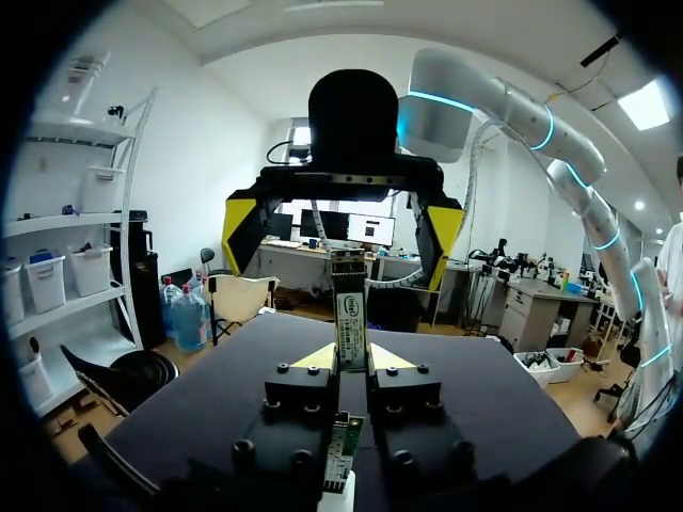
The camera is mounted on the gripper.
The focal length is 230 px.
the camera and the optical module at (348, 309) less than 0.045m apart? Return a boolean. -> false
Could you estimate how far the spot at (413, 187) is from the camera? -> I'd say 0.15m.
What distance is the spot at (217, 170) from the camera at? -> About 2.07m from the camera.
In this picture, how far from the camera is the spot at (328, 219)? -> 2.71m, roughly.
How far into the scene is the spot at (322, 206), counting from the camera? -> Depth: 3.07m.
